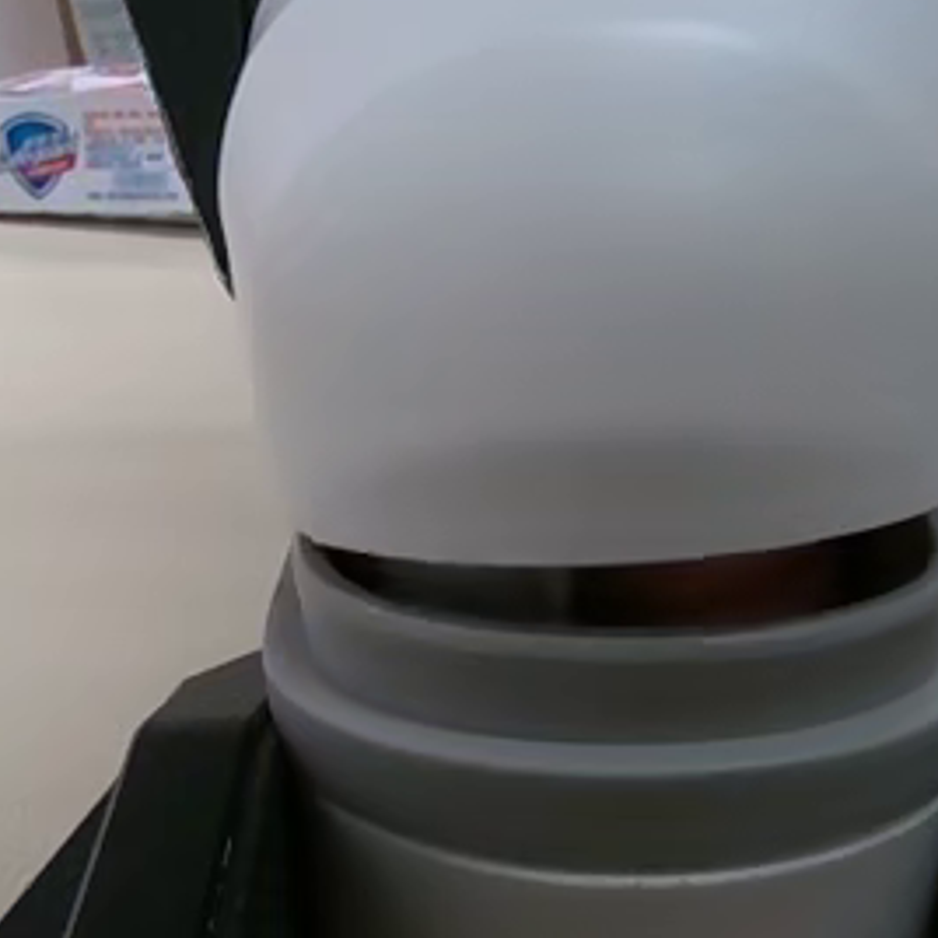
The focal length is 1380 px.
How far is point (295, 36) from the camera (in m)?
0.070
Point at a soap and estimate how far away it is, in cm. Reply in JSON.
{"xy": [78, 145], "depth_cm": 41.0}
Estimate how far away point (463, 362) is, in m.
0.061
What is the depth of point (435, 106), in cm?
6.1
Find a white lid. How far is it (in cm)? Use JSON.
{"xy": [621, 194], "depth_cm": 6.1}
